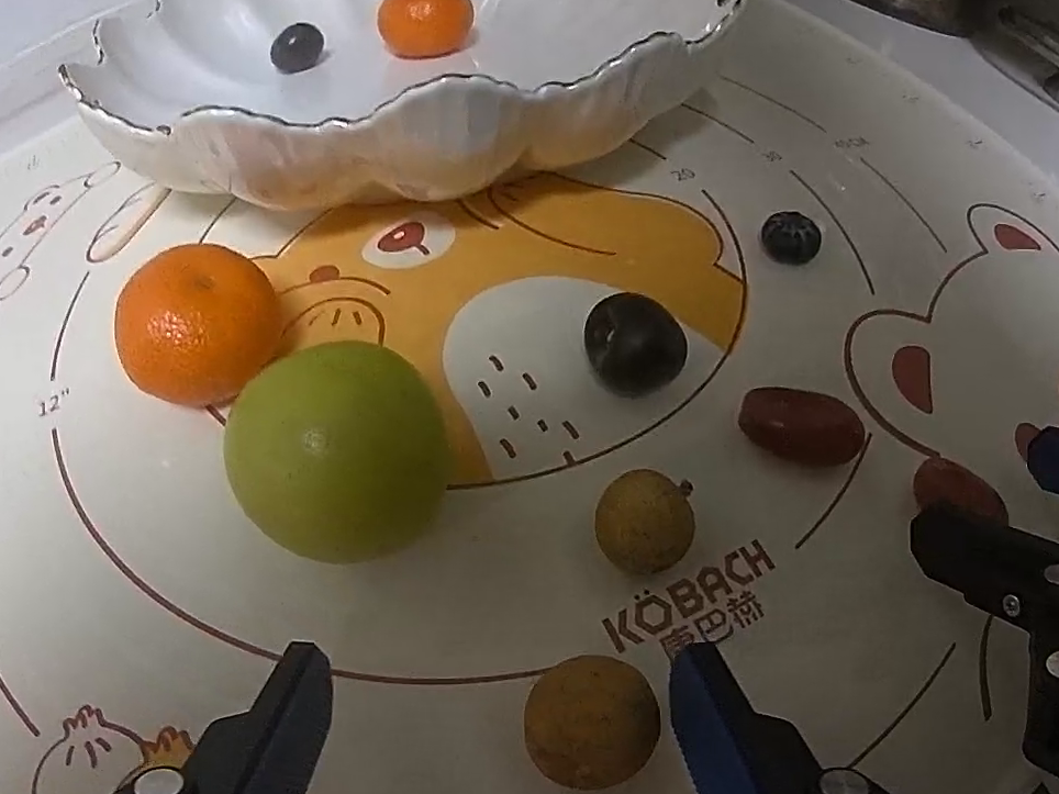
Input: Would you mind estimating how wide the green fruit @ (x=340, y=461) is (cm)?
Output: Roughly 4.6 centimetres
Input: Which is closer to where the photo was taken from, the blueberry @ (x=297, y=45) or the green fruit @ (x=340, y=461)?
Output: The green fruit
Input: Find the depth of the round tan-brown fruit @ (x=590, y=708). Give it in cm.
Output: Roughly 11.7 centimetres
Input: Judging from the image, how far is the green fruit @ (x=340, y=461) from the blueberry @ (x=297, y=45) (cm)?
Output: Roughly 26.3 centimetres
